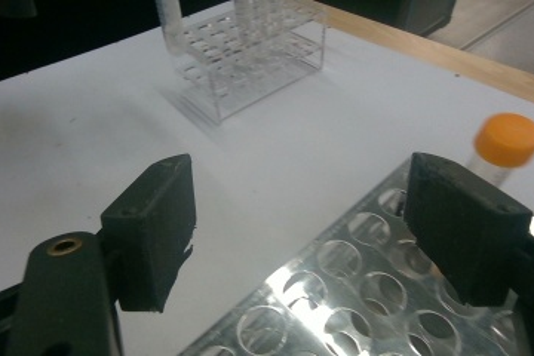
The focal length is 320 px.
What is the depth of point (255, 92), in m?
0.364
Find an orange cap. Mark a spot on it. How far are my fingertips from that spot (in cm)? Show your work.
Where the fingertips would meet: at (302, 196), depth ≈ 11.2 cm
Orange cap: at (509, 137), depth ≈ 12.1 cm
Forward = object depth - fingertip depth = 12.1 - 11.2 = 0.9 cm
Right of the fingertips ≈ 7.9 cm
Down from the fingertips ≈ -2.2 cm
Straight-line distance = √(forward² + right² + down²) = √(0.9² + 7.9² + (-2.2)²) = 8.2 cm
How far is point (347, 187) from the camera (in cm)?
27.2
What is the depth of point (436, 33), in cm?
192.3
